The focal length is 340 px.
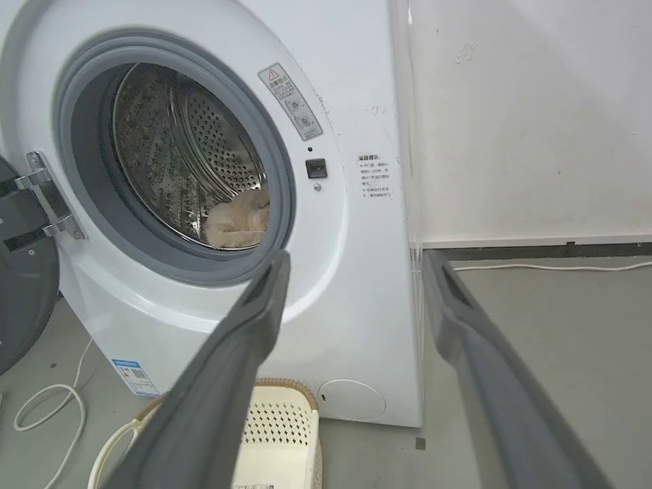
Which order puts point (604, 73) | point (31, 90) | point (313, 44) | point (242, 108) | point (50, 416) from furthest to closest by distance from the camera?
1. point (50, 416)
2. point (604, 73)
3. point (31, 90)
4. point (242, 108)
5. point (313, 44)

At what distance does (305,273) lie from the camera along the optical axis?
0.451 m

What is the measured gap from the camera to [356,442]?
57.3 cm

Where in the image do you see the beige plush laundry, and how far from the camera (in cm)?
[239, 220], 62.6 cm

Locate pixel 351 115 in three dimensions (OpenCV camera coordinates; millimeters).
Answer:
(24, -124, 314)

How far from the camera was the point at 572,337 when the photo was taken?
0.652 metres

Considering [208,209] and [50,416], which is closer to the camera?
[208,209]

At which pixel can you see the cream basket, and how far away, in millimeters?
(281, 424), 566 millimeters

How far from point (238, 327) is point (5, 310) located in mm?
606

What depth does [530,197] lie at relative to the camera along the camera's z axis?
2.650 feet

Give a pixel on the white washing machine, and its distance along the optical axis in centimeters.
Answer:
(355, 95), 30.4 centimeters

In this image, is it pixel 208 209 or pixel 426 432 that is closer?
pixel 426 432

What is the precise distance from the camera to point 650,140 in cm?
67.6

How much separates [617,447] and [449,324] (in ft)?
2.112

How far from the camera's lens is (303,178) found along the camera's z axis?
0.382m

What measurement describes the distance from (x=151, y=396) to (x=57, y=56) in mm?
667

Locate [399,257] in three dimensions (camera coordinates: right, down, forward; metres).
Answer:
(0.083, 0.014, 0.379)

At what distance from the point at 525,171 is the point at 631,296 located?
376 millimetres

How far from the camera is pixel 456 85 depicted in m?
0.727

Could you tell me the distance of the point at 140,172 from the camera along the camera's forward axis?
580 millimetres
